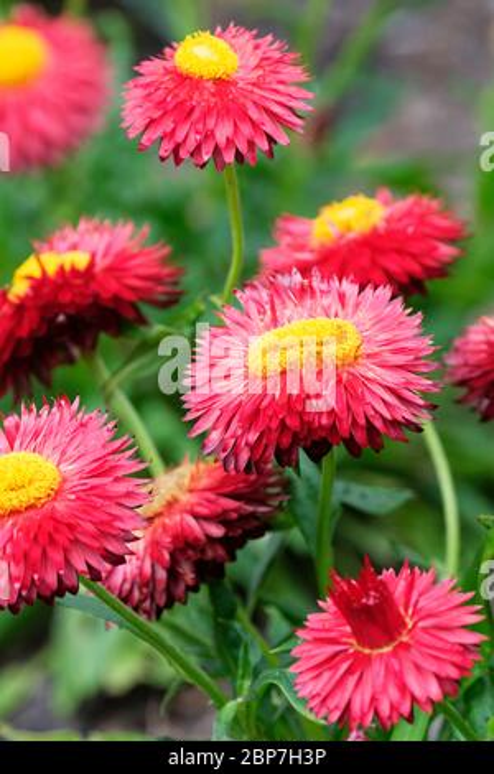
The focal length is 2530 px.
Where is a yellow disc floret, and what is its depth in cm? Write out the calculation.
Position in the image: (305, 346)
Edge pixels: (249, 356), (361, 336)
Apparent size = sqrt((361 - 249)^2 + (356 - 336)^2) = 114 px
Actual size ≈ 2.2 cm
Depth = focal length * actual size / apparent size = 2530 * 2.2 / 114 = 48.8 cm
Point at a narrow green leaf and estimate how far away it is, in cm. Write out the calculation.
Position in the image: (287, 692)
Edge pixels: (262, 674), (325, 725)
Apparent size = sqrt((325 - 262)^2 + (725 - 674)^2) = 81 px
Actual size ≈ 1.6 cm
Depth = focal length * actual size / apparent size = 2530 * 1.6 / 81 = 50.0 cm
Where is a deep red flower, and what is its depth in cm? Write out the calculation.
Position in the image: (307, 371)
Edge pixels: (185, 400), (428, 345)
Apparent size = sqrt((428 - 185)^2 + (400 - 345)^2) = 249 px
Actual size ≈ 4.8 cm
Depth = focal length * actual size / apparent size = 2530 * 4.8 / 249 = 48.8 cm
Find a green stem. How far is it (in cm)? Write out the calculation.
Position in the image: (445, 496)
Edge pixels: (432, 422), (455, 575)
Apparent size = sqrt((455 - 432)^2 + (575 - 422)^2) = 155 px
Actual size ≈ 3.5 cm
Depth = focal length * actual size / apparent size = 2530 * 3.5 / 155 = 57.1 cm
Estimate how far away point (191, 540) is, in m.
0.51
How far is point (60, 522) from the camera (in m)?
0.47
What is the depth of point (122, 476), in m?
0.48
